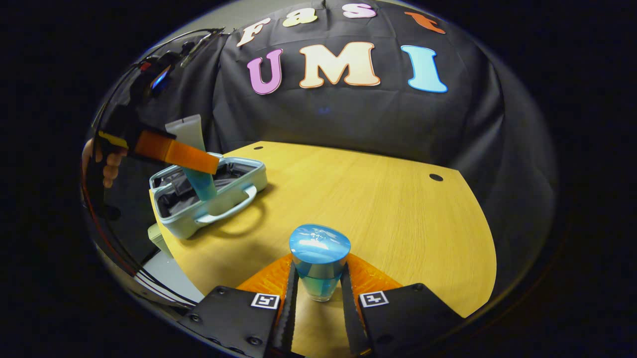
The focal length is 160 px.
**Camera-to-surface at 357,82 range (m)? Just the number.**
0.547

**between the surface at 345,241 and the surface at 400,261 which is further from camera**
surface at 400,261

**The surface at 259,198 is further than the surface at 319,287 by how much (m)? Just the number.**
0.290

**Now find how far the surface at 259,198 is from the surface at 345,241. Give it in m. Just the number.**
0.350

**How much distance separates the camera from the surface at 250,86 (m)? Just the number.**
0.700

